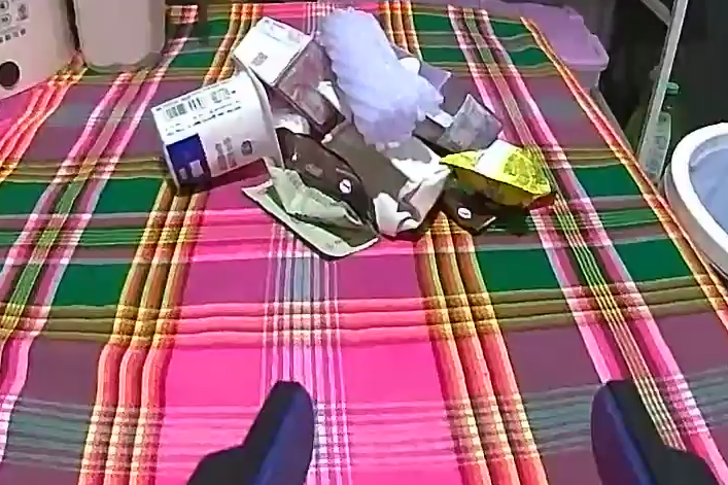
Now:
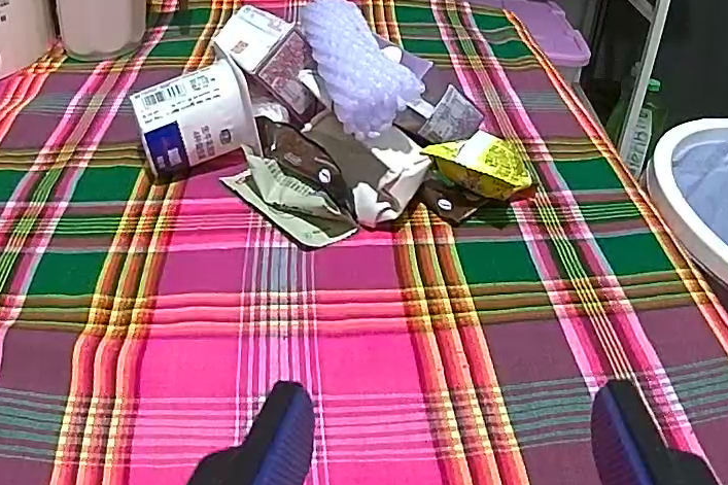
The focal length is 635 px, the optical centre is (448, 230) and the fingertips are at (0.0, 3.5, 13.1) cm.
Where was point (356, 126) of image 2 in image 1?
[376, 137]
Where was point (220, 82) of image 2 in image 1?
[241, 95]
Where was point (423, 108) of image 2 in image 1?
[442, 118]
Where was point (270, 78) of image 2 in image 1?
[290, 90]
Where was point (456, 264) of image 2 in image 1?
[476, 272]
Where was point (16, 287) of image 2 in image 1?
[41, 299]
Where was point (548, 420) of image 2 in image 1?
[568, 426]
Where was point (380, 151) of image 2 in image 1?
[400, 162]
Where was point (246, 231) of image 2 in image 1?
[269, 241]
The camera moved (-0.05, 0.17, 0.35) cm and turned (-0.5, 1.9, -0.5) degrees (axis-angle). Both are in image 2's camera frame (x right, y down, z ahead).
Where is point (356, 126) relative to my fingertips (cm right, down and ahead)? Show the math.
Same point in image 1: (376, 137)
Lens distortion: small
Corrected for the turn = (376, 137) rotated by (0.5, -1.9, 0.5) degrees = (355, 130)
Shift in y = 130 - 126 = 4 px, too small to triangulate
Depth by eye: about 28.0 cm
Right of the camera = (x - centre x) * depth / focal length = (356 - 448) * 28.0 / 635 = -4.1 cm
Down from the camera = (y - centre y) * depth / focal length = (126 - 230) * 28.0 / 635 = -4.6 cm
Offset = (right, down, depth) - fingertips = (-4.1, -4.6, 28.0) - (0.0, 3.5, 13.1) = (-4.1, -8.1, 14.9) cm
Is that point where the fingertips would close? no
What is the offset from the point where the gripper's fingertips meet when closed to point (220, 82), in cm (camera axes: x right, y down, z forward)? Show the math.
Same point in image 1: (241, 95)
Lens distortion: too large to triangulate
Depth by eye: about 31.3 cm
Right of the camera: about -12.0 cm
Down from the camera: about -7.8 cm
Offset = (right, down, depth) - fingertips = (-12.0, -7.8, 31.3) - (0.0, 3.5, 13.1) = (-12.0, -11.3, 18.2) cm
Is that point where the fingertips would close? no
